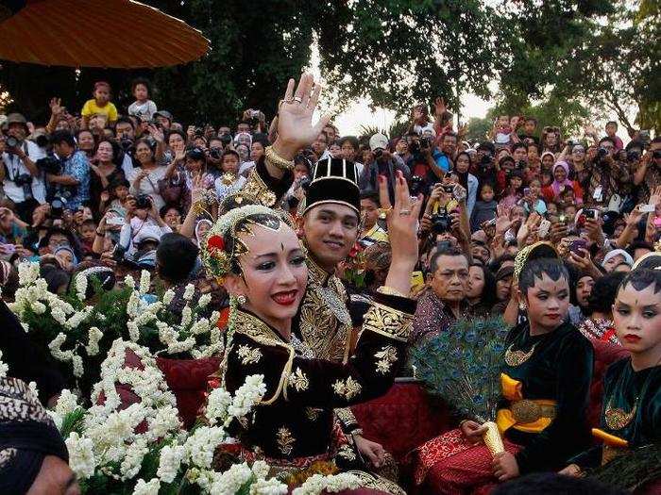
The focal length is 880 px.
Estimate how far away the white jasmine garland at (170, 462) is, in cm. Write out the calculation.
Endpoints: (176, 445), (165, 482)
True size ≈ 9.6 cm
Apparent size = √((176 − 165)² + (482 − 445)²) = 39 px
Depth = focal length × true size / apparent size = 880 × 9.6 / 39 = 216.6 cm
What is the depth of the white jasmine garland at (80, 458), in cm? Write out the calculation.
Endpoints: (76, 432), (85, 478)
True size ≈ 11.4 cm
Apparent size = √((85 − 76)² + (478 − 432)²) = 47 px
Depth = focal length × true size / apparent size = 880 × 11.4 / 47 = 213.4 cm
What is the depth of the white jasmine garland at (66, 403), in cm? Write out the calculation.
Endpoints: (54, 407), (80, 406)
True size ≈ 7.4 cm
Apparent size = √((80 − 54)² + (407 − 406)²) = 26 px
Depth = focal length × true size / apparent size = 880 × 7.4 / 26 = 250.5 cm
